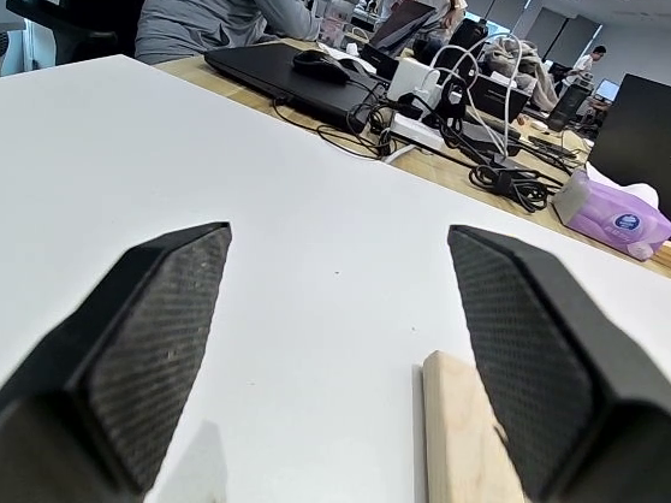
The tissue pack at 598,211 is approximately 8.2 cm in width.
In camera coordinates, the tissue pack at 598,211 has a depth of 51.0 cm.
